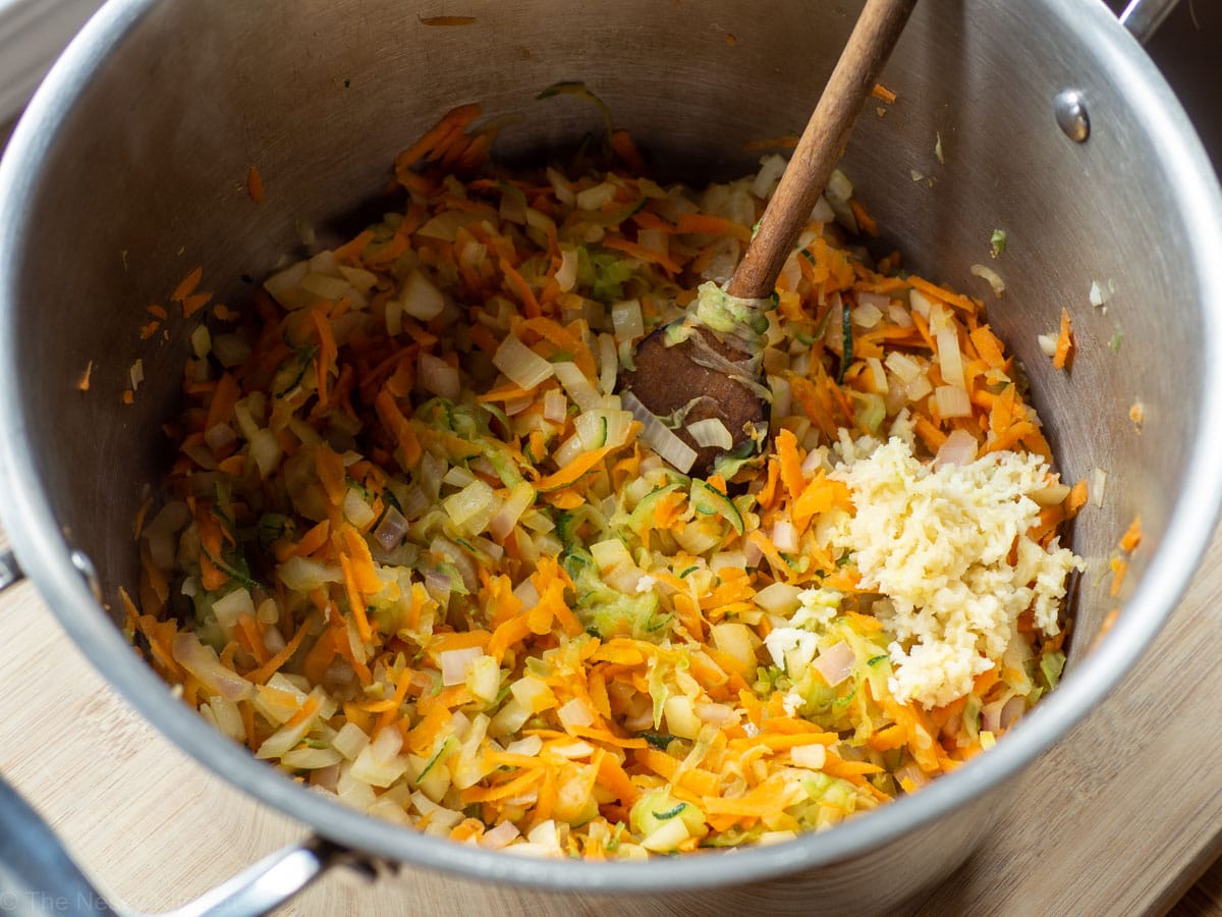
Side to side, the width of the minced garlic is about 2.1 inches.
The longest side of the white onion piece at (660,435) is approximately 0.9 inches.
From the lens, the wooden spoon head is about 15.1 inches away.
